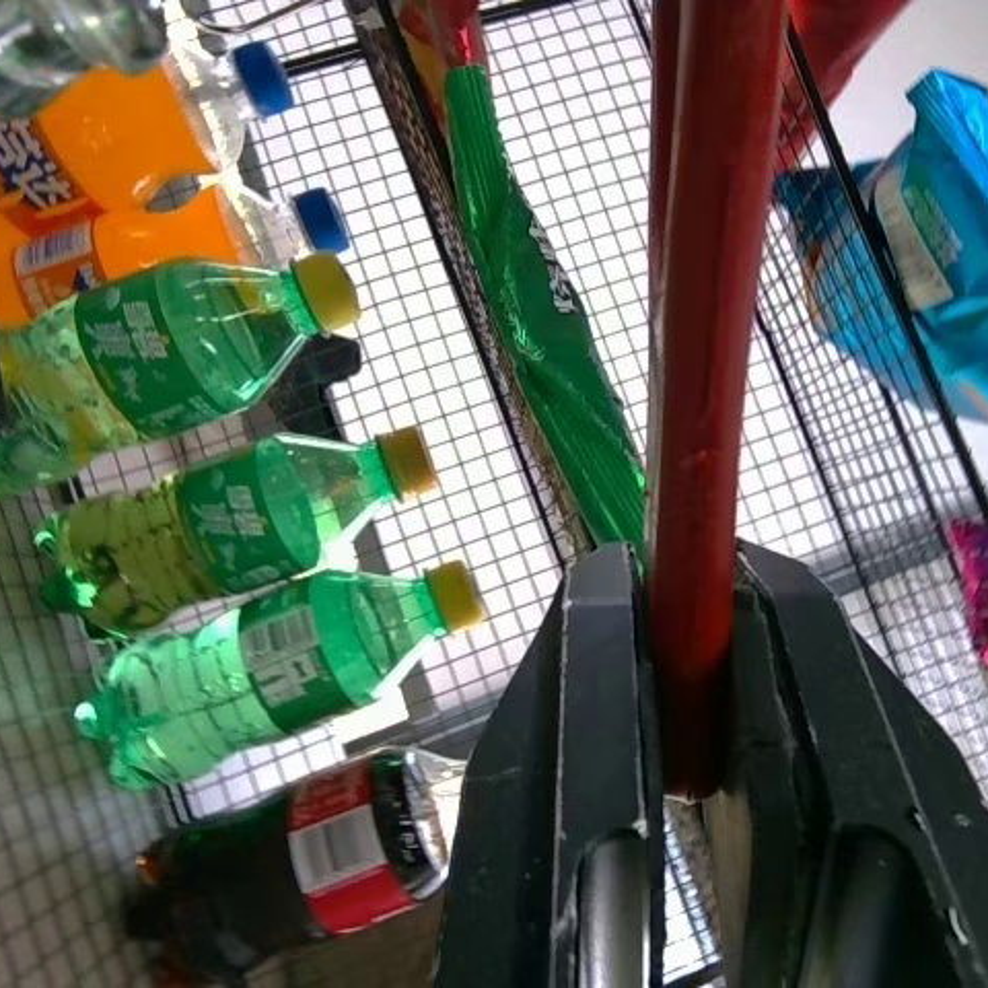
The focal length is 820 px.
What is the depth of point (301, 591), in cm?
32.4
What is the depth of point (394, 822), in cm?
29.8
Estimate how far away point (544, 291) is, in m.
0.156
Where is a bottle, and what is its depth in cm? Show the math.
Location: (159, 350)
Edges: (121, 280), (180, 431)
Size in the image = sqrt((180 - 121)^2 + (431 - 280)^2) = 162 px
Real size ≈ 5.6 cm
Distance = focal length * real size / size in the image = 820 * 5.6 / 162 = 28.3 cm
